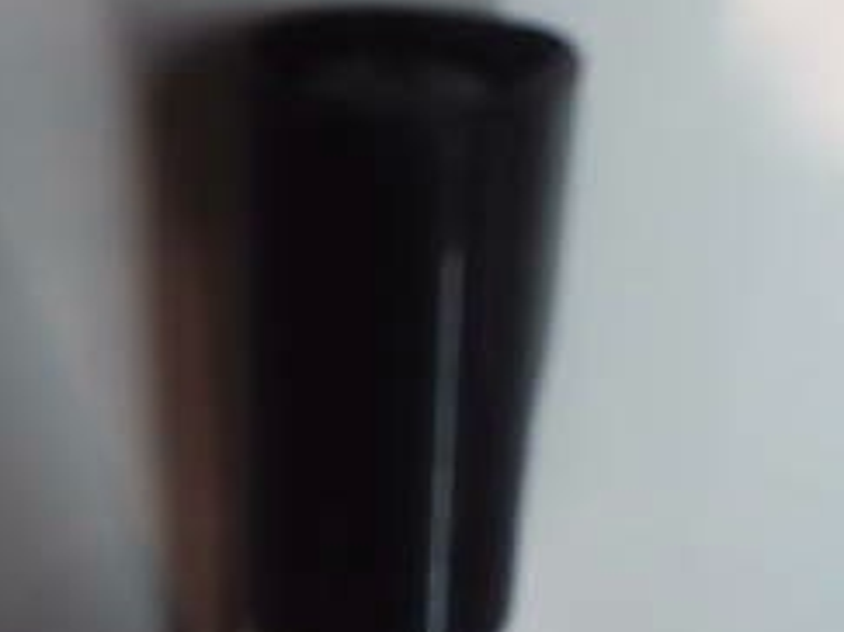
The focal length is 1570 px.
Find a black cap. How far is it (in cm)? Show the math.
Pixel: (404, 130)
Edges: (247, 341), (539, 345)
Size in the image = sqrt((539 - 247)^2 + (345 - 341)^2) = 292 px
Physical size ≈ 1.4 cm
Distance = focal length * physical size / size in the image = 1570 * 1.4 / 292 = 7.5 cm
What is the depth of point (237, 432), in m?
0.089
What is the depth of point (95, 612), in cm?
9.3
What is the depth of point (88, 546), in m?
0.091
